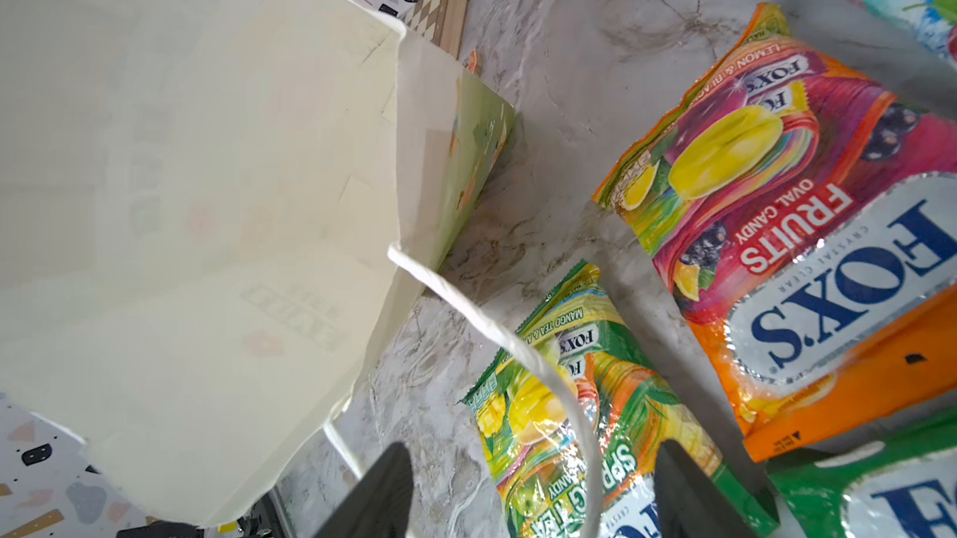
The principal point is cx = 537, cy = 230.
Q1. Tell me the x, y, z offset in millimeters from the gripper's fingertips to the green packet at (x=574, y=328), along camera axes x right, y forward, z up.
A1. (25, 132, 1)

